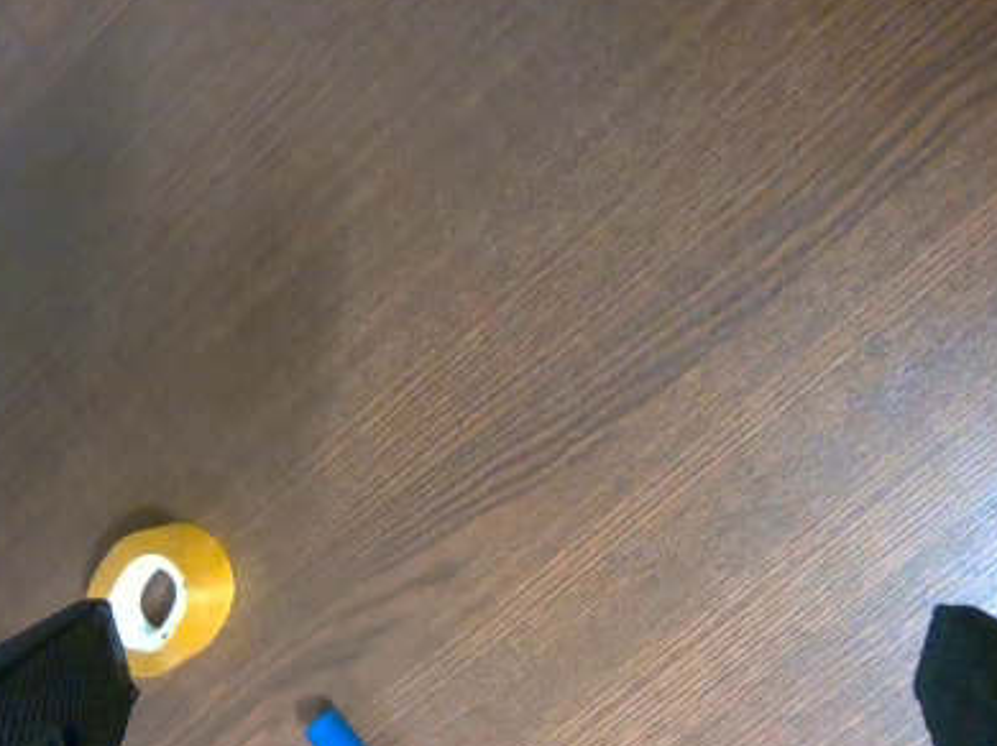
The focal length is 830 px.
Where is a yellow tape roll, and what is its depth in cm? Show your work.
Pixel: (175, 548)
Endpoints: (135, 535), (198, 649)
Apparent span = √((198 − 135)² + (649 − 535)²) = 130 px
True span ≈ 5.1 cm
Depth = focal length × true span / apparent span = 830 × 5.1 / 130 = 32.6 cm
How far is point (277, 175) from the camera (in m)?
0.340
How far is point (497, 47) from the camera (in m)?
0.325
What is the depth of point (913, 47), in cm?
29.7
